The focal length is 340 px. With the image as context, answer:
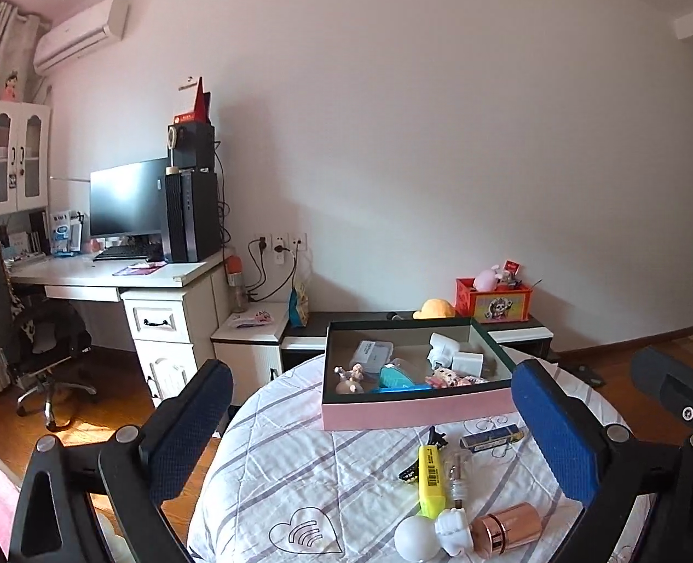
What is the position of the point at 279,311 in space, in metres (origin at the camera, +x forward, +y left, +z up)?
(1.544, 0.309, -0.139)

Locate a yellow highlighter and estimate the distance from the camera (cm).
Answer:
[432,479], 30.1 cm

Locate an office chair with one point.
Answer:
(21,320)

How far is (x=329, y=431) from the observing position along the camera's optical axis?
416 mm

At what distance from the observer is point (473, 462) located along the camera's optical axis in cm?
34.0

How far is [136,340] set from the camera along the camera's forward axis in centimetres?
115.8

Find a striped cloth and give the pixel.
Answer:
[289,463]

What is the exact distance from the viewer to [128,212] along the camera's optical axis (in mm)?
1408

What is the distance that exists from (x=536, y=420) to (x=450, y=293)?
162.6 centimetres

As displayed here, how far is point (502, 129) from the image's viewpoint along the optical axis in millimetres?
1432

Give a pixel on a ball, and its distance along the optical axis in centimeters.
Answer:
(432, 534), 21.9 centimeters

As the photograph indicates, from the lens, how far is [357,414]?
0.411m

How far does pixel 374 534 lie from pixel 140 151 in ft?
6.309

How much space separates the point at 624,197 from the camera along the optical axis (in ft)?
4.843

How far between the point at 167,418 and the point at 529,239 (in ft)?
5.929

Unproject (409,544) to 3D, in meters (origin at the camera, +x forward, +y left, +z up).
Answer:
(0.217, -0.048, -0.223)

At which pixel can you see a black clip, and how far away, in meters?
[434,438], 0.374 meters

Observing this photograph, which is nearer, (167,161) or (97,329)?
(167,161)

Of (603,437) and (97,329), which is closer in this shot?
(603,437)

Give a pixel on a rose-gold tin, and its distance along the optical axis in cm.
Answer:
[508, 528], 20.6 cm

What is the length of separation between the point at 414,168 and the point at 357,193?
0.295m

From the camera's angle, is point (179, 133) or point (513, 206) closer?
point (179, 133)

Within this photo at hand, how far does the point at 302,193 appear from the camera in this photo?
5.034ft
